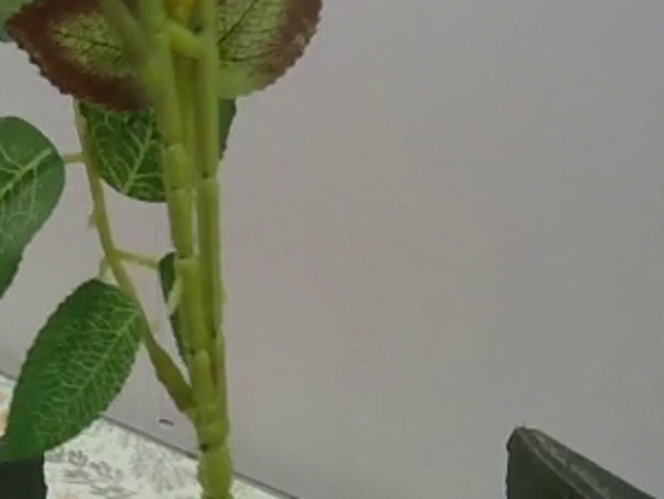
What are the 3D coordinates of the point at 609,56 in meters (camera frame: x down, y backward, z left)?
(-0.098, -0.467, -0.143)

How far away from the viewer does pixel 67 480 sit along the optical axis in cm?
66.6

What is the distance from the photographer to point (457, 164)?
52.8 cm

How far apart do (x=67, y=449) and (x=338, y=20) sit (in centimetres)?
41.2

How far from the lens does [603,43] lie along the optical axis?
467 millimetres

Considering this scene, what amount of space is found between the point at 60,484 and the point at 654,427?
1.435 feet

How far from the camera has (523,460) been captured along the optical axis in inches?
5.49

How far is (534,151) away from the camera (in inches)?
19.79

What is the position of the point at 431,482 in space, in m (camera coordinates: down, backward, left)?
(0.167, -0.612, -0.071)

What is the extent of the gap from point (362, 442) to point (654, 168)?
0.932 feet

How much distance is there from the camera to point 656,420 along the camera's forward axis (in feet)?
1.685

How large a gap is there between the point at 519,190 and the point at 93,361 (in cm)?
41.2

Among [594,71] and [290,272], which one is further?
[290,272]

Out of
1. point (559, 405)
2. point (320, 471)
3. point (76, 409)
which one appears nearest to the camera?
point (76, 409)

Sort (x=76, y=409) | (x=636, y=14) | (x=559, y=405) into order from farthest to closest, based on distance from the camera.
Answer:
(x=559, y=405) > (x=636, y=14) > (x=76, y=409)

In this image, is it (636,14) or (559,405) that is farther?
(559,405)

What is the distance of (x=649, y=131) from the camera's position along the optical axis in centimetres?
46.8

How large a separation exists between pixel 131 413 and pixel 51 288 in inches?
5.28

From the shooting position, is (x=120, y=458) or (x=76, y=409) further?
(x=120, y=458)

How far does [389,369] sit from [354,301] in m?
0.054

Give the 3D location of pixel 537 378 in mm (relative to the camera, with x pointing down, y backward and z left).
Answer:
(81, -544, -128)

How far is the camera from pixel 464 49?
19.89 inches

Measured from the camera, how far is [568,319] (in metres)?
0.523
